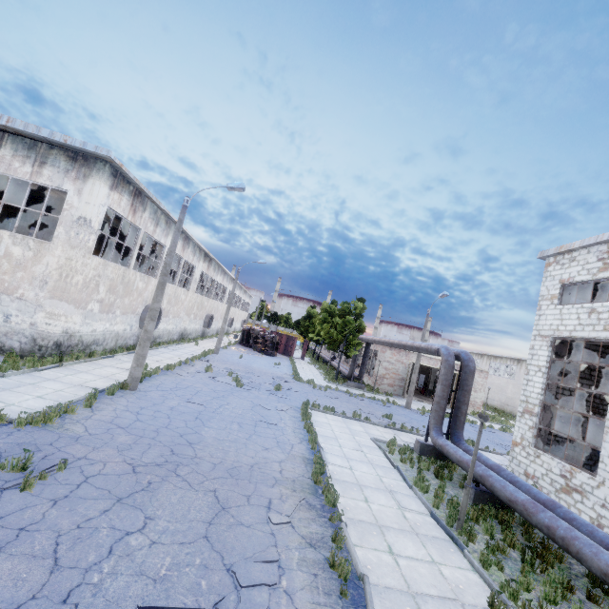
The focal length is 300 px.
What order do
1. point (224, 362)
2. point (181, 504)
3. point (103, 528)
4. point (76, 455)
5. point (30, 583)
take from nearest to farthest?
point (30, 583), point (103, 528), point (181, 504), point (76, 455), point (224, 362)

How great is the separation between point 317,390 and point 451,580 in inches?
710

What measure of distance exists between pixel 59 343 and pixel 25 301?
234 centimetres

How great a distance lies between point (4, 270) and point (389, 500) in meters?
18.5

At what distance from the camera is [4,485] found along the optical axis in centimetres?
592

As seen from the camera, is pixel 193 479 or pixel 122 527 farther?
pixel 193 479

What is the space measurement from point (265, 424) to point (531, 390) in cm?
1263

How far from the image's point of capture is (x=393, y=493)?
9656mm

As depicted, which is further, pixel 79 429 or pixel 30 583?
pixel 79 429

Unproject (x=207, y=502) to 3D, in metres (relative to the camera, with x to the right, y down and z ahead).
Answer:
(-2.21, 4.54, 6.96)

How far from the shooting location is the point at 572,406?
1493 centimetres

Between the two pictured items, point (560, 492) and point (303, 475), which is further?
point (560, 492)

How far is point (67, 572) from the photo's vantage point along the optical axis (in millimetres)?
4531

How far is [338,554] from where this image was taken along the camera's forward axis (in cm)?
586

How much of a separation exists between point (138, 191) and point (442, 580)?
2096cm

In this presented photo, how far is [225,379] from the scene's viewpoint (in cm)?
2002

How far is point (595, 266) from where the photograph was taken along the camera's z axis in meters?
13.0

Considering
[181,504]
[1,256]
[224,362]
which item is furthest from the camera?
[224,362]

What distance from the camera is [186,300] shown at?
31.1 meters

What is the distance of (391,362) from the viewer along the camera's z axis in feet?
110

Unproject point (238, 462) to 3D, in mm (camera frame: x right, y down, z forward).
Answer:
(-1997, 4784, 9195)

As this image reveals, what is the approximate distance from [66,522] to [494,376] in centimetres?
5372

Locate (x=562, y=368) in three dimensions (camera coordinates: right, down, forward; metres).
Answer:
(12.75, 3.17, 15.02)
